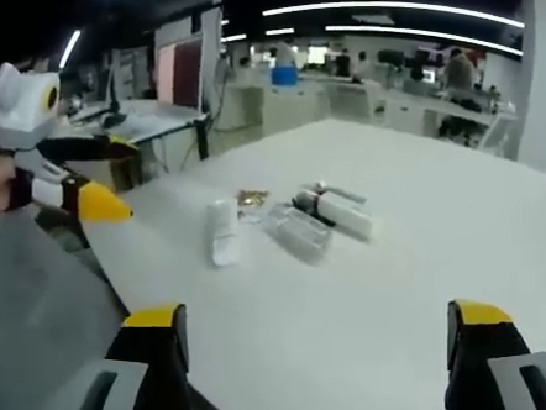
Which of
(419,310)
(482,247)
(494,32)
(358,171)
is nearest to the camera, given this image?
(419,310)

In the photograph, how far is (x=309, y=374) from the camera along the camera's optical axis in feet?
0.74

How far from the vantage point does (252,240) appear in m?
0.43

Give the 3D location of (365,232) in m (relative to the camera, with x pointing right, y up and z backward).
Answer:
(0.151, -0.047, -0.413)

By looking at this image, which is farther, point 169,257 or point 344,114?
point 344,114

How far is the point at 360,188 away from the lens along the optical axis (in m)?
0.57

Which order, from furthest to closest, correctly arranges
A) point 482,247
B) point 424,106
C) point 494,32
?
point 494,32
point 424,106
point 482,247

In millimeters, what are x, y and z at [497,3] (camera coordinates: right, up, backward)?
(3392, 3249, -1996)

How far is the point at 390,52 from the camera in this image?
3932 millimetres

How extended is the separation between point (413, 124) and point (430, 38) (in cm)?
302.3

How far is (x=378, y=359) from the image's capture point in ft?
0.75

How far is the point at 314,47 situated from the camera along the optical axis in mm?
4513

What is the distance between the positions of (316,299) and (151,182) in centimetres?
54.7

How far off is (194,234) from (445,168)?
719 mm

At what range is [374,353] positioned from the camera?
236 millimetres

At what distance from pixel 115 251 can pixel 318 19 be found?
17.830ft

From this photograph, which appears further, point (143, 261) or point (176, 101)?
point (176, 101)

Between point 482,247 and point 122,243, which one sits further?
point 122,243

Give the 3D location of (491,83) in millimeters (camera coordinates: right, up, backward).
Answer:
(3795, 2175, -3068)

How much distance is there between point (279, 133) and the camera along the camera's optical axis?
3.304ft

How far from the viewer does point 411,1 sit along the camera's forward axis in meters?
2.98

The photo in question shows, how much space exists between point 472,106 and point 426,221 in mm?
2797

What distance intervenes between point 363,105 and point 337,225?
1.76 meters
